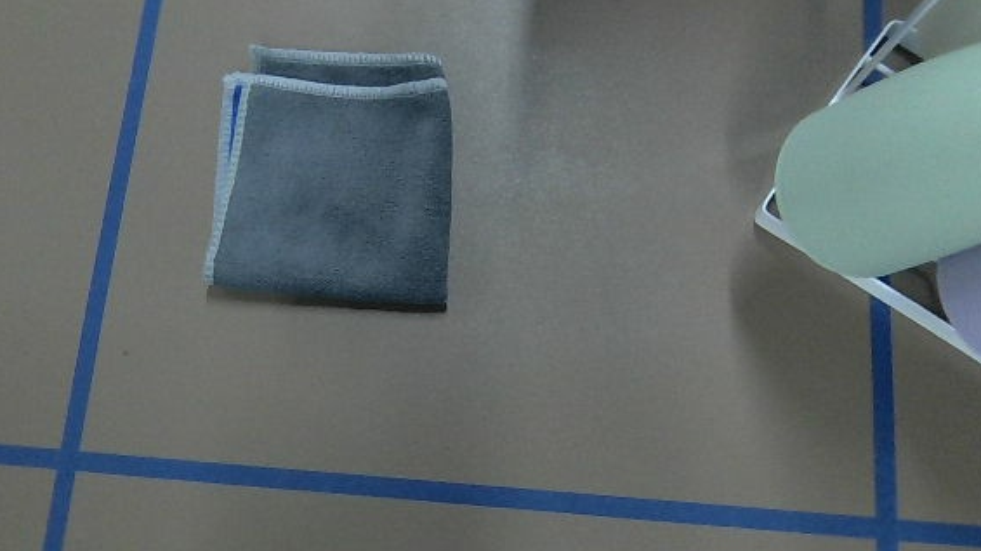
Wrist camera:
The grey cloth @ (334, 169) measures 126 millimetres across.
